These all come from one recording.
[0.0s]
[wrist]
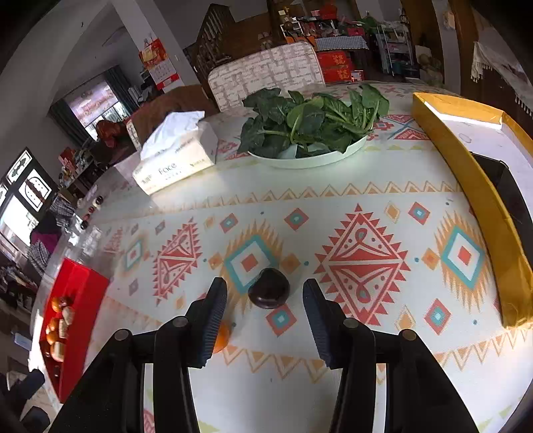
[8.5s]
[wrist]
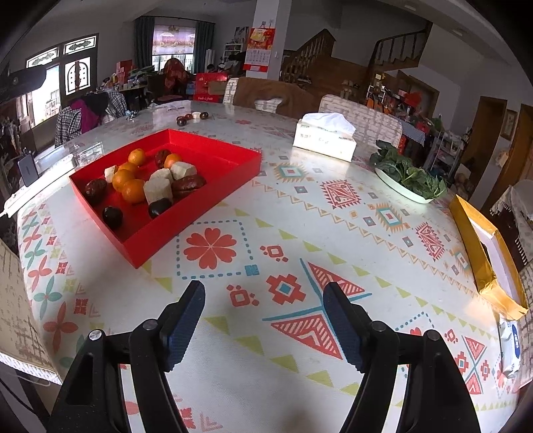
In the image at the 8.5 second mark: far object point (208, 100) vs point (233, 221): point (208, 100)
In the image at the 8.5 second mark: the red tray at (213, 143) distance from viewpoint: 33.0 centimeters
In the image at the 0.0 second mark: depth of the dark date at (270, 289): 13.0 centimeters
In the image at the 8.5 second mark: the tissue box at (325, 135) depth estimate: 39.7 centimeters
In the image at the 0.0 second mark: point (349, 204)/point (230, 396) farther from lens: point (349, 204)
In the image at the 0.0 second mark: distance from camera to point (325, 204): 18.2 centimeters
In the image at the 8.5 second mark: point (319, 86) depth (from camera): 297.2 centimeters
